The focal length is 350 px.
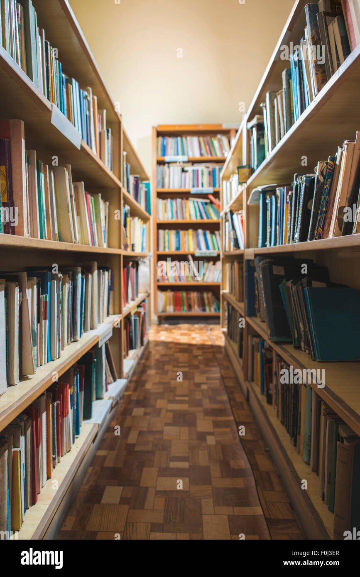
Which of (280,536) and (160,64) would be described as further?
(160,64)

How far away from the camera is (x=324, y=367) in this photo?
1.08 m

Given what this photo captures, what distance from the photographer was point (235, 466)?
1395mm

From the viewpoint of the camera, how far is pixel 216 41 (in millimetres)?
2664

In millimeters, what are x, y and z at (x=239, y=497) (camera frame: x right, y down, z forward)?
(203, 709, 1197)

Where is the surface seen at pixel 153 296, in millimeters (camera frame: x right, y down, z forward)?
(-343, 101, 4629)

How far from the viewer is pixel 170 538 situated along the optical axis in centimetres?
102

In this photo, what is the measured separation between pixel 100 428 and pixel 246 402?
874 mm

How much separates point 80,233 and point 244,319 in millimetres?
1163

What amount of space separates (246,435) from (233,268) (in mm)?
1645

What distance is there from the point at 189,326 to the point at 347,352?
3372 millimetres

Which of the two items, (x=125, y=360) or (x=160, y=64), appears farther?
(x=160, y=64)

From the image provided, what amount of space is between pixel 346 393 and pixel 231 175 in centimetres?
295

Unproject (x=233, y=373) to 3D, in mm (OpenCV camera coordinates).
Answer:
(390, 623, 2592)

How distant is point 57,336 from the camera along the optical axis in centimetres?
117

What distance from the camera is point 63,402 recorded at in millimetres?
1208

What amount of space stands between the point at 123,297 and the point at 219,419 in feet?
3.09

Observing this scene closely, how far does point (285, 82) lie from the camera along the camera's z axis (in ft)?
4.44

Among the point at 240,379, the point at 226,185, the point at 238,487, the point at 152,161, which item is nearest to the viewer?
the point at 238,487

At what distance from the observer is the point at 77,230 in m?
1.40

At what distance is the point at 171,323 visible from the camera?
458cm
